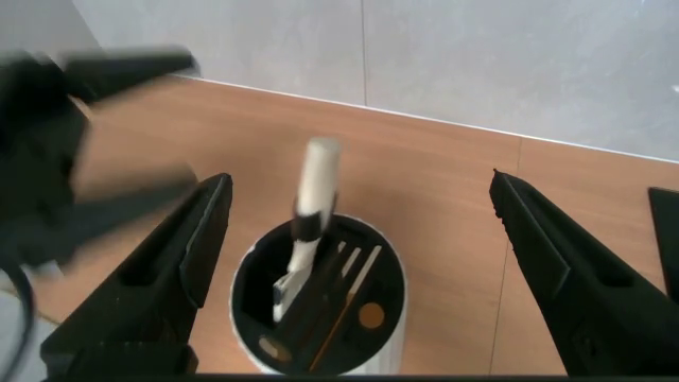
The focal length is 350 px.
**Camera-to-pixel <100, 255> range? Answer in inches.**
21.5

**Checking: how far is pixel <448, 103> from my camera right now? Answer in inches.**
24.0

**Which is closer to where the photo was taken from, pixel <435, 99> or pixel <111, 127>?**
pixel <435, 99>

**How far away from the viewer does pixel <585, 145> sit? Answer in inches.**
22.2

